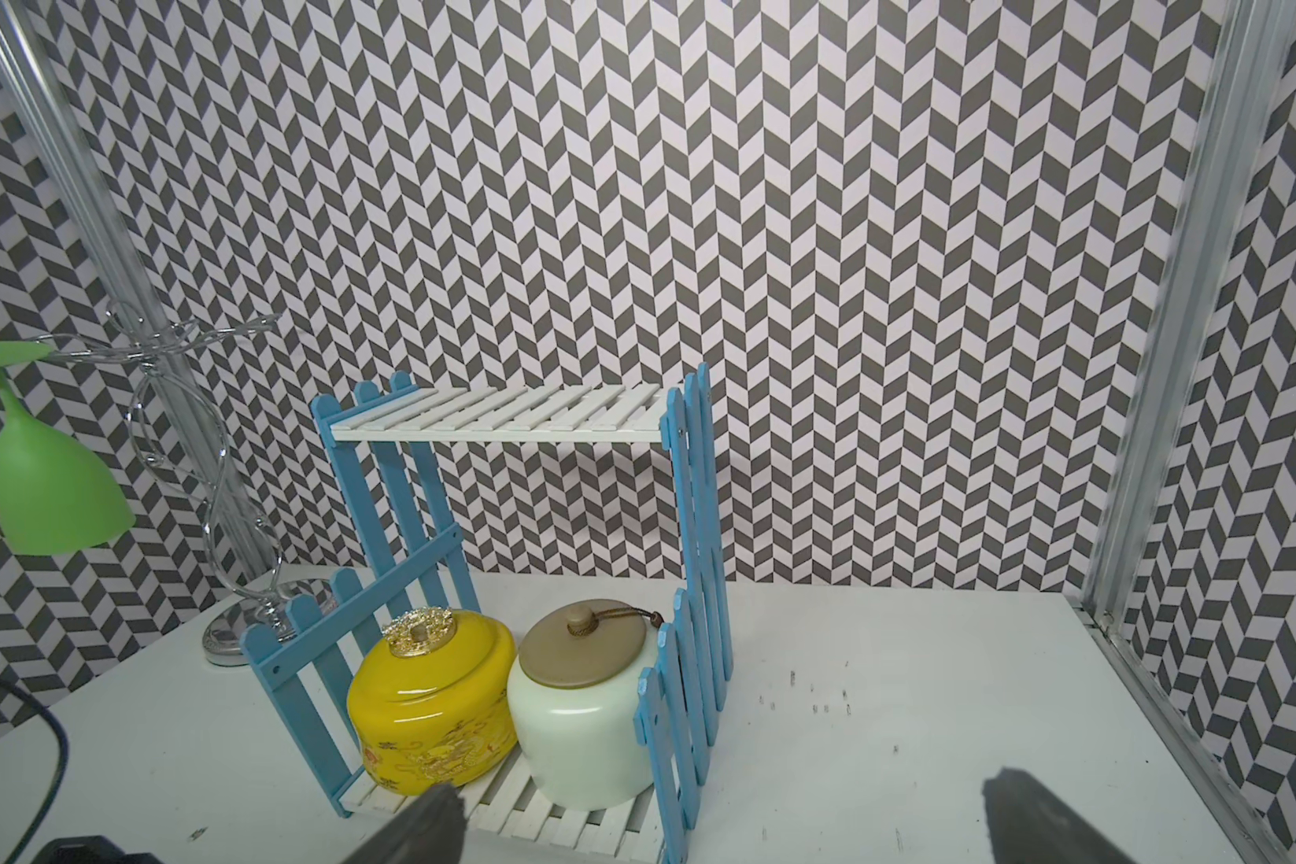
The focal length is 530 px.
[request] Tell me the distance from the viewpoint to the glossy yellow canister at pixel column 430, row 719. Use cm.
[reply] The glossy yellow canister at pixel column 430, row 719 sits about 39.1 centimetres away.
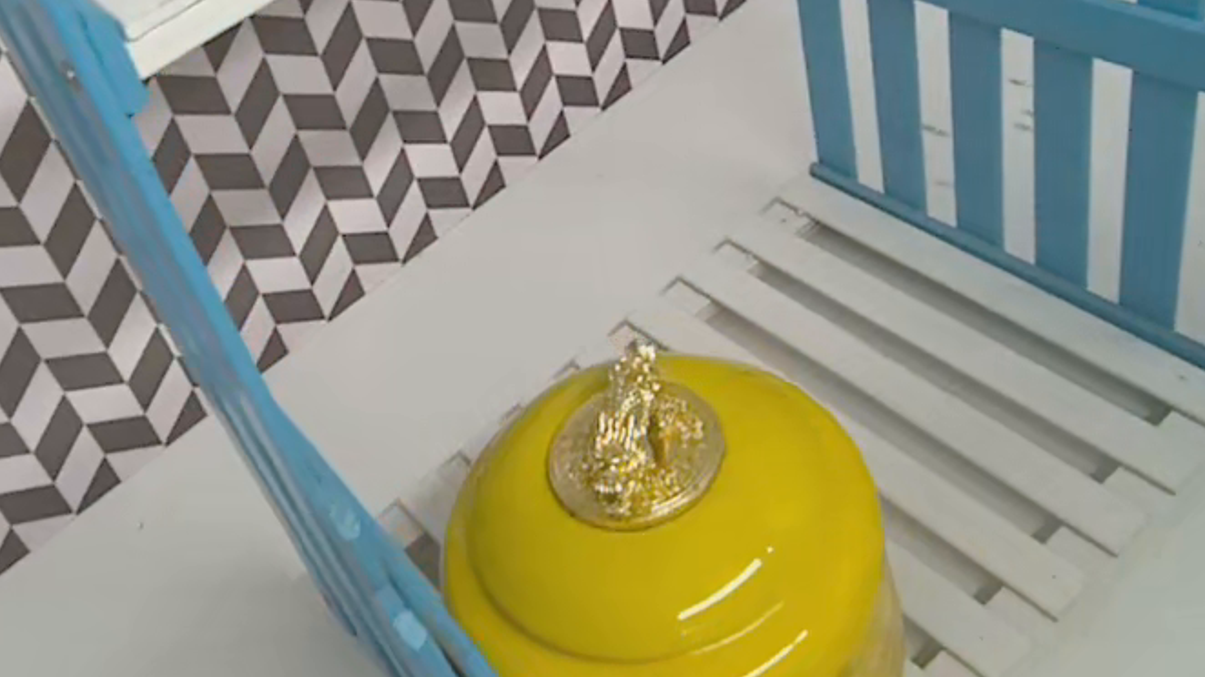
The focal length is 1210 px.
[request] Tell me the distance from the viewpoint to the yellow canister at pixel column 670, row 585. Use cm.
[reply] The yellow canister at pixel column 670, row 585 sits about 32.7 centimetres away.
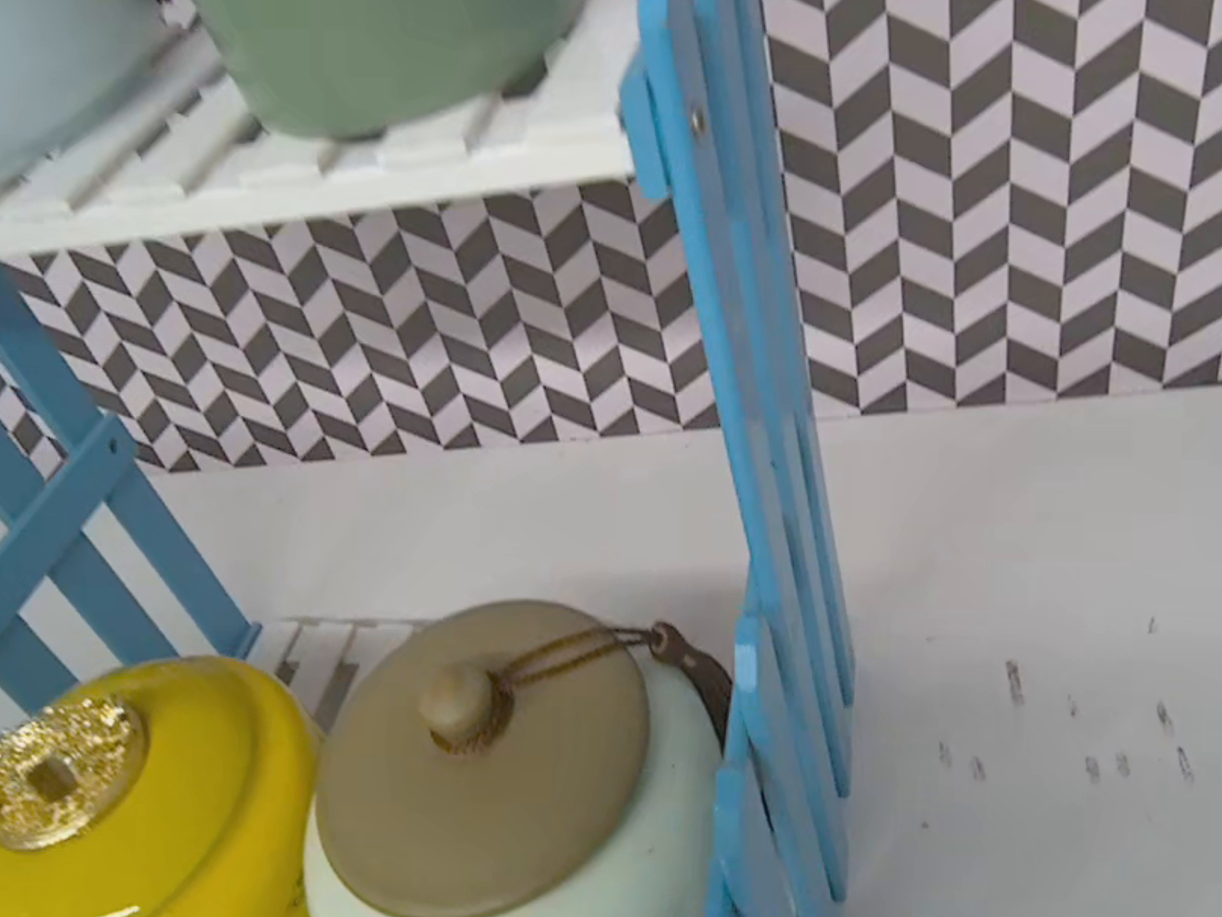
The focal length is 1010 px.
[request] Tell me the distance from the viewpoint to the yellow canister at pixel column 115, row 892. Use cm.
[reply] The yellow canister at pixel column 115, row 892 sits about 29.2 centimetres away.
